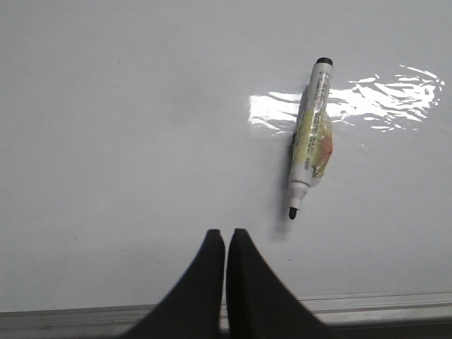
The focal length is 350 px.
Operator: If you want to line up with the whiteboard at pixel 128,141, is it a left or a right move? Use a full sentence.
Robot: In the photo, the whiteboard at pixel 128,141 is found to the left of the gripper.
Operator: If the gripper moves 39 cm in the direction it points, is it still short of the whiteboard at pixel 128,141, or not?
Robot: no
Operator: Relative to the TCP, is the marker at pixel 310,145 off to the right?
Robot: yes
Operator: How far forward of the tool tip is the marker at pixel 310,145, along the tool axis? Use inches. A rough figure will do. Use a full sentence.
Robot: Along the gripper's pointing direction, the marker at pixel 310,145 lies ahead of the fingertips by 5 in.
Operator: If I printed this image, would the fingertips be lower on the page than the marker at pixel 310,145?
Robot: Yes.
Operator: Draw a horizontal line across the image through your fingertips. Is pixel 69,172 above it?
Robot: Yes.
